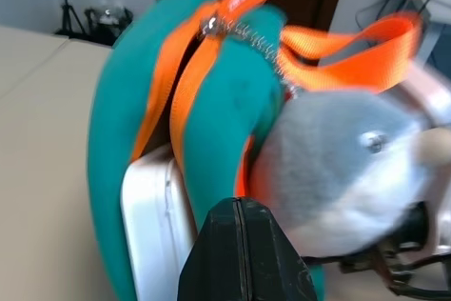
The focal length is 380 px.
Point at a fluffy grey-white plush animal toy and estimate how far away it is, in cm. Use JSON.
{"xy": [346, 159], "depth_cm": 13.4}
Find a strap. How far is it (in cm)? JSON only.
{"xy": [376, 69], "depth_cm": 17.1}
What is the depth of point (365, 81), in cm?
17.3
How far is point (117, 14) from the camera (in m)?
2.098
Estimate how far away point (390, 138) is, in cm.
13.5
